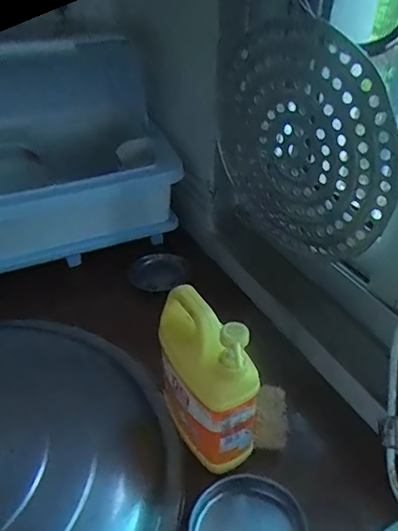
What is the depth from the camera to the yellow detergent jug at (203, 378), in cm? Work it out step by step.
Opposite edges: (192, 286), (211, 472)
Real size across the line of sight ≈ 22.4 cm
Size in pixels = sqrt((211 - 192)^2 + (472 - 286)^2) = 187 px
Focal length ≈ 500 px
Distance = focal length * real size / size in pixels = 500 * 22.4 / 187 = 59.9 cm
